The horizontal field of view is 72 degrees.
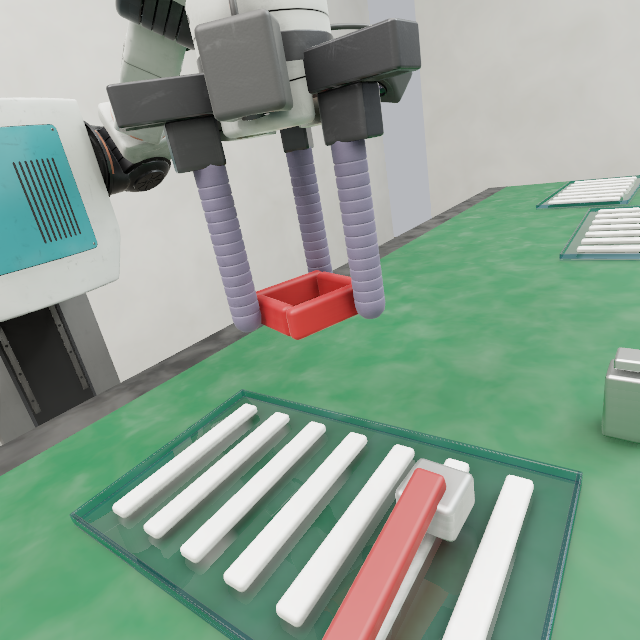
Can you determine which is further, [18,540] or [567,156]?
[567,156]

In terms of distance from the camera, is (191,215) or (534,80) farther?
(534,80)

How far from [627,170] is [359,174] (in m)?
3.449

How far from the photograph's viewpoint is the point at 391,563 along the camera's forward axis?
20.8cm

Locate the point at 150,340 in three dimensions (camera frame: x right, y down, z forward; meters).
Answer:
(-0.905, 0.109, 2.344)

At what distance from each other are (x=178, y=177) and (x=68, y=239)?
72.31 inches

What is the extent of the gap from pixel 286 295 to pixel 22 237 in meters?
0.567

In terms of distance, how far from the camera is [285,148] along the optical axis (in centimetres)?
27.1

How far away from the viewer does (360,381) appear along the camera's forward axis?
1.446ft

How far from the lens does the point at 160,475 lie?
1.108ft

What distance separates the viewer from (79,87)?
1.956 meters

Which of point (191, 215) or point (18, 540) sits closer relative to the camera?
point (18, 540)

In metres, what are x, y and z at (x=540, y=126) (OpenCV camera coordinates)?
(1.543, -1.354, 3.073)

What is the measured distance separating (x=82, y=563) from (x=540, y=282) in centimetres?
59.6

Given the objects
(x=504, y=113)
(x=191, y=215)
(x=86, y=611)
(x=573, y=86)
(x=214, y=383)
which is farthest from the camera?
(x=504, y=113)

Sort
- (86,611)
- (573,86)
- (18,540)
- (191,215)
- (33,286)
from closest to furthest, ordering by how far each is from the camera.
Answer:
(86,611), (18,540), (33,286), (191,215), (573,86)

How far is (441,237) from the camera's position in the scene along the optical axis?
945 mm

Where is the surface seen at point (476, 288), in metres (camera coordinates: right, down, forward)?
(0.223, -0.045, 0.625)

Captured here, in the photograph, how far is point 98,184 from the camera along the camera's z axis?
0.750 metres

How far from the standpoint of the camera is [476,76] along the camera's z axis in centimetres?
319.3

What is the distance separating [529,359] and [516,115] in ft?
10.902

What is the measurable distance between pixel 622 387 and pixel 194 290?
2.432m

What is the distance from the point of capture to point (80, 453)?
0.407 metres
